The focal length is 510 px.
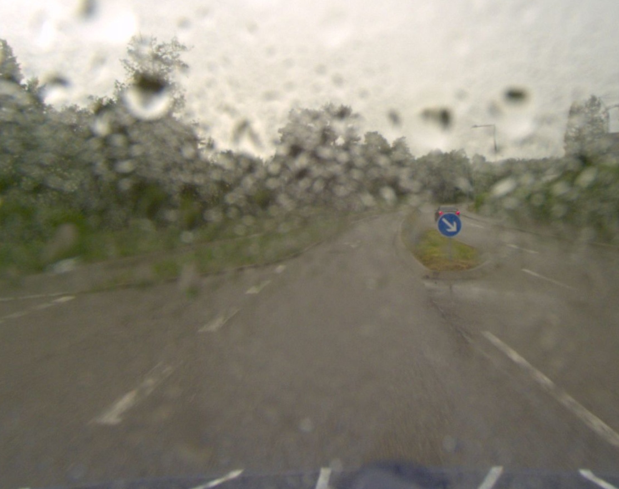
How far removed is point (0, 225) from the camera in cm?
1604

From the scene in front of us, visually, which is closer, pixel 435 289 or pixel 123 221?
pixel 435 289

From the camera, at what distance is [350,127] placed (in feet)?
224

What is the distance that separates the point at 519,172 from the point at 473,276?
56175 millimetres

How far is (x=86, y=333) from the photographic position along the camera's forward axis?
24.1ft

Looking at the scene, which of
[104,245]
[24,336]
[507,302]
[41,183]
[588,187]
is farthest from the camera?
[588,187]

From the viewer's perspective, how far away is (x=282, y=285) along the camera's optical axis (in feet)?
36.9

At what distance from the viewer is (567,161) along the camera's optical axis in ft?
98.9

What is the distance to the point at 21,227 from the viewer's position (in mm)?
16411

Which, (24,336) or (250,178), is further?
(250,178)

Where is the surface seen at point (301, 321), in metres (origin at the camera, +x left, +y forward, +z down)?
(0.10, 7.94, 1.18)

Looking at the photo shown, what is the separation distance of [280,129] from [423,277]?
45.4 m

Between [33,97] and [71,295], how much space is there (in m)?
17.1

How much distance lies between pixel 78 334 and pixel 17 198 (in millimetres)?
15336

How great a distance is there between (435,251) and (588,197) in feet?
37.3

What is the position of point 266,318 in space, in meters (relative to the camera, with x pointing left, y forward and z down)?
(0.64, 7.95, 1.14)

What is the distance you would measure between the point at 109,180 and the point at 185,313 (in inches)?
944

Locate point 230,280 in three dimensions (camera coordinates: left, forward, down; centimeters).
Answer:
(190, 1251, 85)

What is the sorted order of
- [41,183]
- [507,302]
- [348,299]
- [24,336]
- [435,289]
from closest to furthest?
[24,336]
[507,302]
[348,299]
[435,289]
[41,183]

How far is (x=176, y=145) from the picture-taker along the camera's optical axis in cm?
2320

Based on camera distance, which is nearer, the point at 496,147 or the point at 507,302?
the point at 507,302

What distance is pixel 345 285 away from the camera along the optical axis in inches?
435

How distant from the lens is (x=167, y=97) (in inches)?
812
